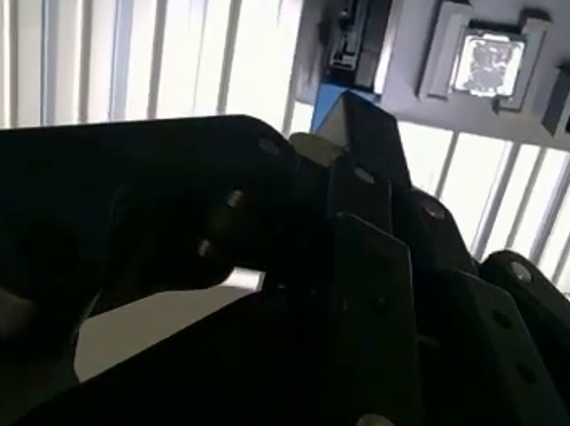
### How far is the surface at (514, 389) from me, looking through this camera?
Looks like 7.7 cm.

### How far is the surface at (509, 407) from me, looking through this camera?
Looks like 7.5 cm.

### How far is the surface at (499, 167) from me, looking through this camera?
Looks like 38.3 cm.

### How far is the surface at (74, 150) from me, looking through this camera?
Looks like 9.0 cm.

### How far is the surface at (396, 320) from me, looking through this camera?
Looks like 8.2 cm.

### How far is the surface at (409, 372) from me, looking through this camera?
Looks like 7.4 cm.

